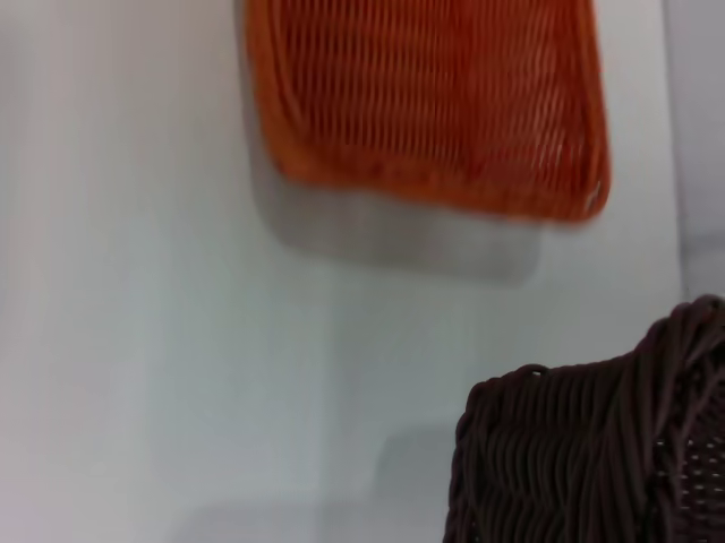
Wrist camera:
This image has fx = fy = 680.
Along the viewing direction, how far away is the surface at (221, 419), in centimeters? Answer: About 32.9 centimeters.
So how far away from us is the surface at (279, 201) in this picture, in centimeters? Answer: Depth: 36.4 centimeters.
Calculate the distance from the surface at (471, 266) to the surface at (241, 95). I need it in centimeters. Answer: Roughly 16.8 centimeters in a straight line.
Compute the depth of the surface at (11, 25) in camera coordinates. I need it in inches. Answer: Close to 12.3 inches.
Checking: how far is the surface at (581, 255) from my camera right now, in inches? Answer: 18.4 inches.
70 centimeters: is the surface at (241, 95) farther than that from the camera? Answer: No
